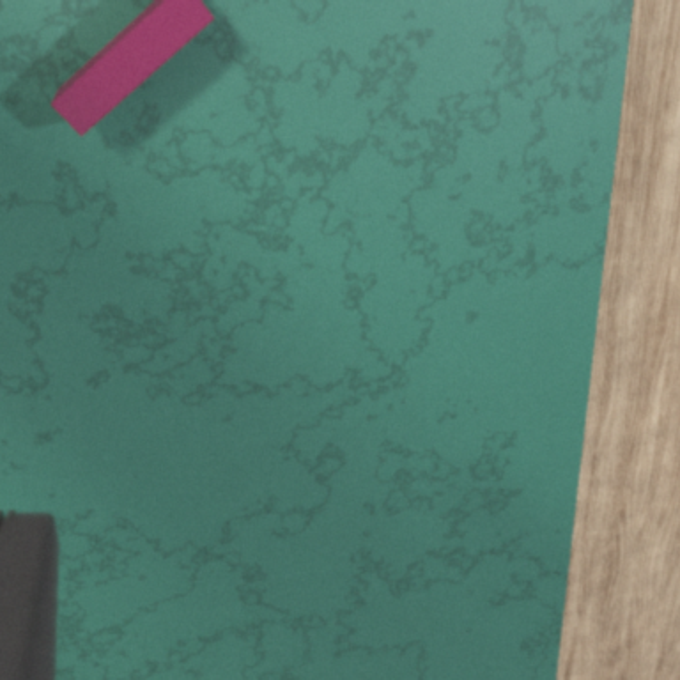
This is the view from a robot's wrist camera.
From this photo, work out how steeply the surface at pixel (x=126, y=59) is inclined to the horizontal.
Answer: 0°
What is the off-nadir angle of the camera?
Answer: 34°
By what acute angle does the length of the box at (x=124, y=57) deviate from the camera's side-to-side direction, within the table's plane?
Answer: 35°
